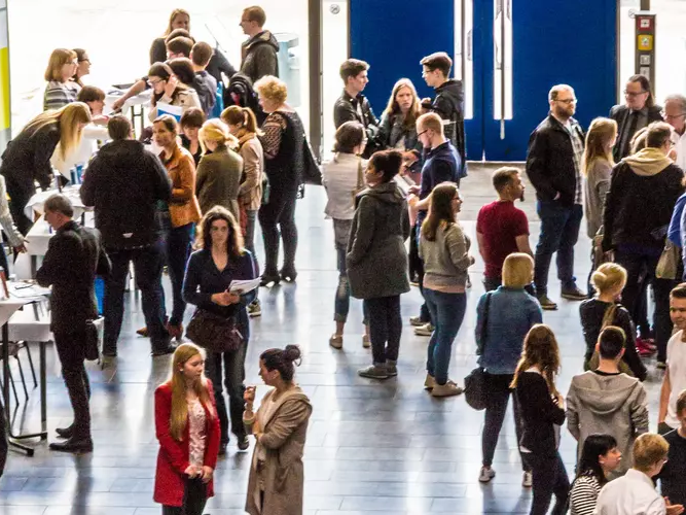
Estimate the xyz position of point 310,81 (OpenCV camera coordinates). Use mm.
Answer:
(-347, -1849, 33813)

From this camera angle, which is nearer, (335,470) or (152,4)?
(335,470)

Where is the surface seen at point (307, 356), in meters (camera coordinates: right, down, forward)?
(-0.25, 0.68, 22.06)

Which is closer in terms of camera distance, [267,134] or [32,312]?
[32,312]

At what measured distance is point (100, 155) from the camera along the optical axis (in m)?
21.2

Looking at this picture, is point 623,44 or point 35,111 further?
point 623,44

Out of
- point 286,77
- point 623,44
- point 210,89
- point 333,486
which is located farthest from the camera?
point 623,44

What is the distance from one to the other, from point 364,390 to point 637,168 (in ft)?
7.40

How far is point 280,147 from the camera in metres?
23.9

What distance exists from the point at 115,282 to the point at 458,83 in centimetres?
492

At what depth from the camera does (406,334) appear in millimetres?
23031

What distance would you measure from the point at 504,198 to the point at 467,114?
13.2 m

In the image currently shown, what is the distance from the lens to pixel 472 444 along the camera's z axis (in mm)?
18687

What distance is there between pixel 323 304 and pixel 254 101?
4035mm

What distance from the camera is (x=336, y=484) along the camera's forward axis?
17500 millimetres

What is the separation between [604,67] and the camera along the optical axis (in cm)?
3306

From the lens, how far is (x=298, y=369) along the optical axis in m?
21.6

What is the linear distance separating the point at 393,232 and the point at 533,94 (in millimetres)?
13225

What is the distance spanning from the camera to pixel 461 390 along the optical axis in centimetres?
2050

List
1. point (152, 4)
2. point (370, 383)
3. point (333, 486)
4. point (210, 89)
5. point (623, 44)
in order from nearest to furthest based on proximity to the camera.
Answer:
point (333, 486)
point (370, 383)
point (210, 89)
point (623, 44)
point (152, 4)

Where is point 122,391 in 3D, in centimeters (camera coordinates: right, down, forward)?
(-143, 87, 2077)

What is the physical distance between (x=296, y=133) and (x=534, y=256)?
201 cm

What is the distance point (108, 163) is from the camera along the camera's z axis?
832 inches
